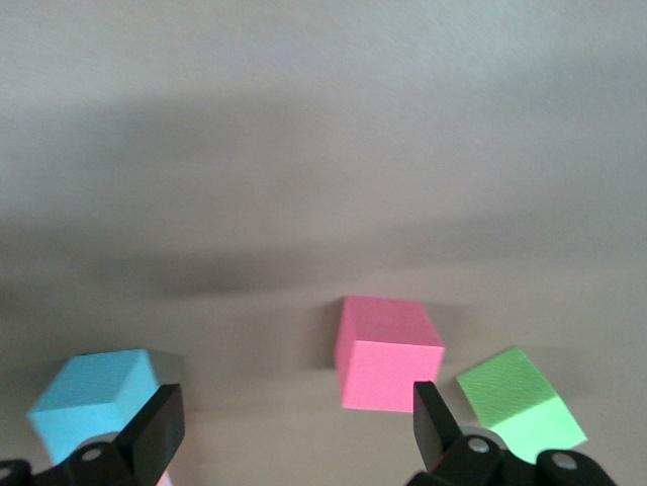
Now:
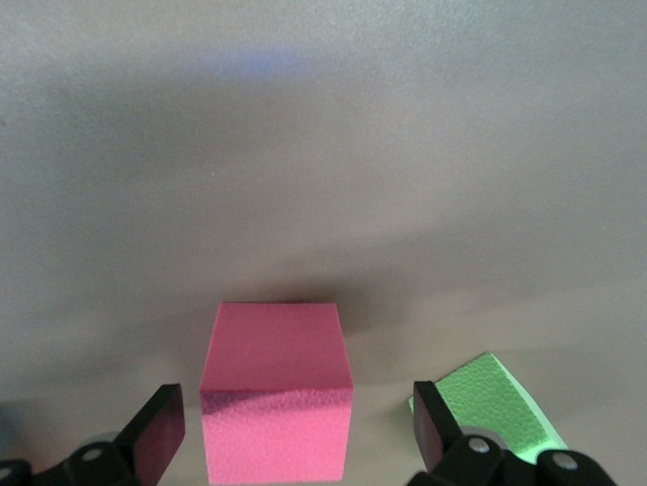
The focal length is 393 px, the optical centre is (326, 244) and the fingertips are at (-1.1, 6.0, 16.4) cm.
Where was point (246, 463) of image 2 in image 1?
[370, 393]
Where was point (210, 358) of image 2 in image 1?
[352, 324]
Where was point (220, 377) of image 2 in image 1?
[362, 332]
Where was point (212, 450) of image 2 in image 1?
[352, 381]
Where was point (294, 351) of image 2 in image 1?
[402, 325]
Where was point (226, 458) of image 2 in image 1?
[359, 388]
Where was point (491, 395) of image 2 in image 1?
[518, 373]
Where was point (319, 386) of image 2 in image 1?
[423, 343]
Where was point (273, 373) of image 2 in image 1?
[393, 334]
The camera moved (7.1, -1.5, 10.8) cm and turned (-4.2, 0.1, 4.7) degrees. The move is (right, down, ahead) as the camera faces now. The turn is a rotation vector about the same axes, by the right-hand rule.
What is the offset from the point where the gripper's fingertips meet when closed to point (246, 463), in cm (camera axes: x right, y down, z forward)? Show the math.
Same point in image 1: (370, 393)
Lens distortion: small
Without the rotation = (370, 393) rotated by (4.2, -0.1, -4.7) degrees = (379, 357)
Disparity in x = 379 − 246 = 133 px
Pixels from centre = 379 − 326 = 53 px
Depth = (focal length × move right − pixels from centre × move ahead) ÷ disparity = (393 × 7.1 − 53 × 10.8) ÷ 133 = (2790.3 − 572.4) ÷ 133 = 2217.9 ÷ 133 = 16.7 cm
Right of the camera = (x − centre x) × depth ÷ focal length = (246 − 326) × 16.7 ÷ 393 = -3.4 cm
Down from the camera = (y − centre y) × depth ÷ focal length = (463 − 244) × 16.7 ÷ 393 = 9.3 cm
From the fingertips = (right, down, depth) − fingertips = (-3.4, 9.3, 16.7) − (-1.1, 6.0, 16.4) = (-2.3, 3.3, 0.3) cm
If I closed now, would that point be between the fingertips? no
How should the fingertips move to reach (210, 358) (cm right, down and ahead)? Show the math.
Same point in image 1: (352, 324)
Lens distortion: small
Without the rotation = (352, 324) rotated by (4.2, -0.1, -4.7) degrees = (356, 292)
Disparity in x = 356 − 210 = 146 px
Pixels from centre = 356 − 326 = 30 px
Depth = (focal length × move right − pixels from centre × move ahead) ÷ disparity = (393 × 7.1 − 30 × 10.8) ÷ 146 = (2790.3 − 324) ÷ 146 = 2466.3 ÷ 146 = 16.9 cm
Right of the camera = (x − centre x) × depth ÷ focal length = (210 − 326) × 16.9 ÷ 393 = -5.0 cm
Down from the camera = (y − centre y) × depth ÷ focal length = (358 − 244) × 16.9 ÷ 393 = 4.9 cm
From the fingertips = (right, down, depth) − fingertips = (-5.0, 4.9, 16.9) − (-1.1, 6.0, 16.4) = (-3.9, -1.1, 0.5) cm
If I closed now, would that point be between the fingertips? maybe
